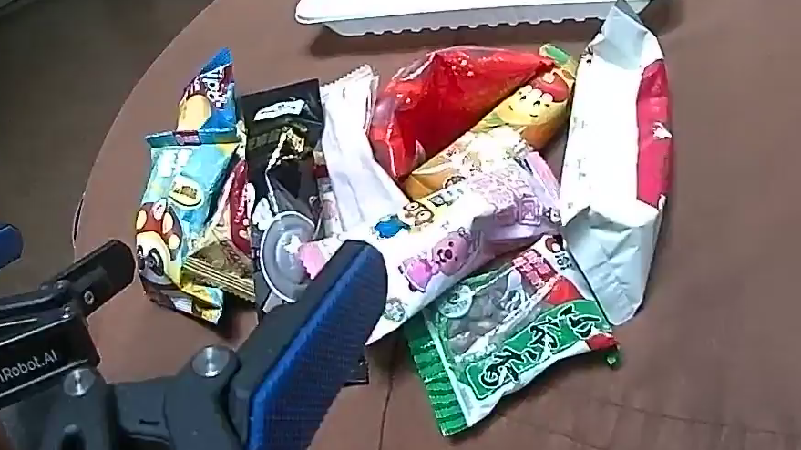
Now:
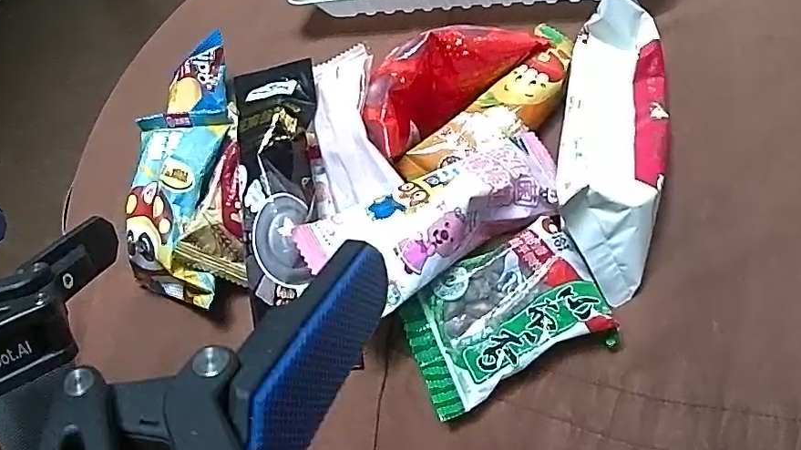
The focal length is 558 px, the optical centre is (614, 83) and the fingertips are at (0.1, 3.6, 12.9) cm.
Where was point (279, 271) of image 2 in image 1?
[286, 287]
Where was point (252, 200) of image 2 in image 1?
[260, 218]
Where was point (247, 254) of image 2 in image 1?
[255, 270]
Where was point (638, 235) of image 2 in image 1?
[639, 255]
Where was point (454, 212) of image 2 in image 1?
[458, 232]
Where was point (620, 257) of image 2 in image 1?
[621, 276]
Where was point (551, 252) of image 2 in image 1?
[554, 271]
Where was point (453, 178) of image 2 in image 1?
[457, 198]
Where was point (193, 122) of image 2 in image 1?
[202, 140]
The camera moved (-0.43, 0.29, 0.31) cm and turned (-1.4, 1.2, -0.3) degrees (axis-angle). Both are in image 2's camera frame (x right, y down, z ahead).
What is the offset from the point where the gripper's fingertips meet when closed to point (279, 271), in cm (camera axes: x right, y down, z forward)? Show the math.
Match in image 1: (286, 287)
Lens distortion: too large to triangulate
Depth ~ 19.0 cm
Right of the camera ~ -13.8 cm
Down from the camera ~ 7.7 cm
From the fingertips = (right, down, depth) - fingertips = (-13.8, 7.7, 19.0) - (0.1, 3.6, 12.9) = (-13.9, 4.1, 6.1) cm
Between the fingers? no
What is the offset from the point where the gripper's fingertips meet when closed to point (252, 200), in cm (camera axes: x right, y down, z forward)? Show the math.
Match in image 1: (260, 218)
Lens distortion: too large to triangulate
Depth ~ 20.2 cm
Right of the camera ~ -15.8 cm
Down from the camera ~ 5.1 cm
From the fingertips = (right, down, depth) - fingertips = (-15.8, 5.1, 20.2) - (0.1, 3.6, 12.9) = (-15.9, 1.5, 7.3) cm
Between the fingers? no
